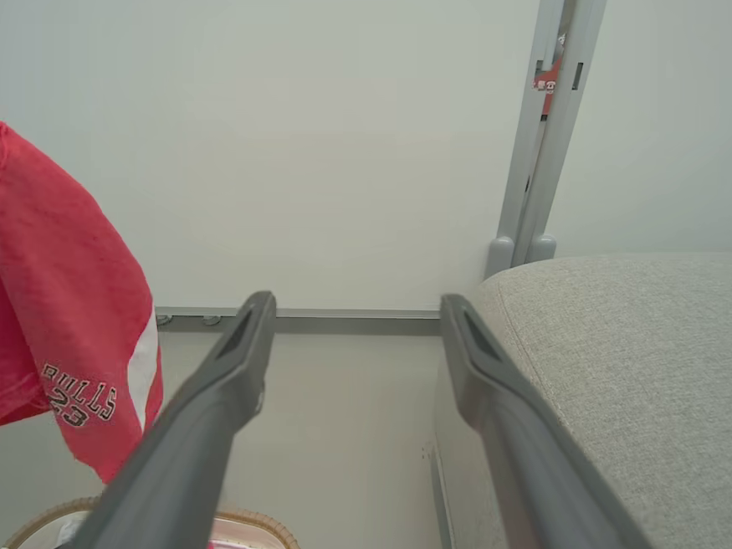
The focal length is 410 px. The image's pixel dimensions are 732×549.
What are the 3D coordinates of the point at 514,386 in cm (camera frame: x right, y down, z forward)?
(2.8, 2.1, 7.7)

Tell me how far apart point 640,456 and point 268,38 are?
626mm

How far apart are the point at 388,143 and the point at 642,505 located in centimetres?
55.5

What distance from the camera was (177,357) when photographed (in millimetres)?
797

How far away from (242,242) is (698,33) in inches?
29.21

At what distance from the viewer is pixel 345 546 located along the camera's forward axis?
1.650 feet

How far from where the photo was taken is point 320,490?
1.861 ft

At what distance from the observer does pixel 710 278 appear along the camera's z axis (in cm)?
37.2

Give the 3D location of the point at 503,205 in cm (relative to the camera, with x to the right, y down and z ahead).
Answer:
(22.8, -11.4, 69.3)

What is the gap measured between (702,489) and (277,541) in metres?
0.35

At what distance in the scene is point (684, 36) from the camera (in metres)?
0.57

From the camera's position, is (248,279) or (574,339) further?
(248,279)

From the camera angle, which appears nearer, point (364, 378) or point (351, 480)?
point (351, 480)

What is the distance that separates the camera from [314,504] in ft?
1.80

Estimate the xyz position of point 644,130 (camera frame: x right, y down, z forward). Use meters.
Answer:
(0.418, -0.216, 0.631)

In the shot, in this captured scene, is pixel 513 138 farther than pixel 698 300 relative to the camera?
Yes

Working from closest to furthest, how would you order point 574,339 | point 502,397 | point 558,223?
point 502,397, point 574,339, point 558,223

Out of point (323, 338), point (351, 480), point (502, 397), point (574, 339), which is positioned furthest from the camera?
point (323, 338)

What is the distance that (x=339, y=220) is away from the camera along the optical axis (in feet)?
2.32

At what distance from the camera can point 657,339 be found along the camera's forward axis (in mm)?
307

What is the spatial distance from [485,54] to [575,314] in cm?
41.3

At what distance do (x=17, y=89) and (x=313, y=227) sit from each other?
504 mm

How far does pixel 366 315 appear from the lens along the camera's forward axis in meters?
0.81
